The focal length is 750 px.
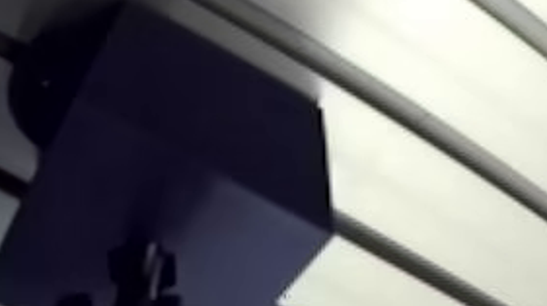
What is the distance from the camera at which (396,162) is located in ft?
0.872

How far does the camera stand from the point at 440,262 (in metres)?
0.286

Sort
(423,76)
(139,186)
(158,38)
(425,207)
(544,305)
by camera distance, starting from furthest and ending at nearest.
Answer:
1. (544,305)
2. (425,207)
3. (423,76)
4. (158,38)
5. (139,186)

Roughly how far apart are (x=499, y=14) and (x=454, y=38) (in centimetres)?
2.0

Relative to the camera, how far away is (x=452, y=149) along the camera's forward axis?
0.888 feet

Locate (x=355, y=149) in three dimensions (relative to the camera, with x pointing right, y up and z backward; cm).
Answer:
(2.9, 0.1, -26.2)

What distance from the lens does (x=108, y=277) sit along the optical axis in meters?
0.198

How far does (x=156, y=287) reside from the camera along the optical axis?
18.7cm

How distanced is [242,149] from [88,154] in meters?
0.040

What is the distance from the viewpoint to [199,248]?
0.194 metres

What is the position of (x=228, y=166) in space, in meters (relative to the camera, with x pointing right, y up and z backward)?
(-0.011, -0.003, -0.187)

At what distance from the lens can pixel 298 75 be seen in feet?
0.817

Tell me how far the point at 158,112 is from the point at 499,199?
0.145m

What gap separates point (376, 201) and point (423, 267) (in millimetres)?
43

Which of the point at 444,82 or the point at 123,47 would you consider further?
the point at 444,82

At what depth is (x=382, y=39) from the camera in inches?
9.58

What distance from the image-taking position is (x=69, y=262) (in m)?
0.194

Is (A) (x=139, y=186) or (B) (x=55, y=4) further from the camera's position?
(B) (x=55, y=4)

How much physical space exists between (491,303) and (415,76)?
115 mm

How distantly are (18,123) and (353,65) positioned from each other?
11.4 cm

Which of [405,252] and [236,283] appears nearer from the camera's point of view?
[236,283]

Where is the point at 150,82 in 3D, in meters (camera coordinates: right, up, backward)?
(-0.032, 0.019, -0.197)

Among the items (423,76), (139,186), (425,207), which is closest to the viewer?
(139,186)
